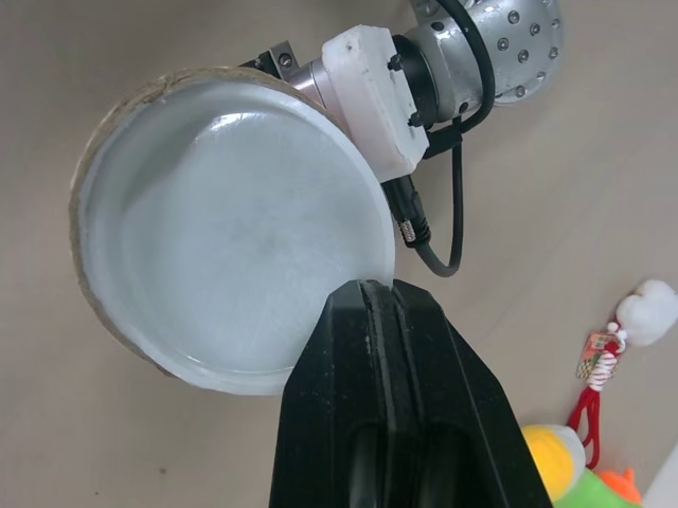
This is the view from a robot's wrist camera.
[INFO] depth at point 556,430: 0.378 m.
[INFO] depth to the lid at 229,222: 0.104 m.
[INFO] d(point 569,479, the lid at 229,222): 0.398 m.
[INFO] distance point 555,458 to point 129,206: 0.399 m.
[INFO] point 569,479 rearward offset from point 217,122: 0.263 m.
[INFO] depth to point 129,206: 0.096 m.
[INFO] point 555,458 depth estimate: 0.356 m.
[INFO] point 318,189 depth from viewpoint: 0.101 m.
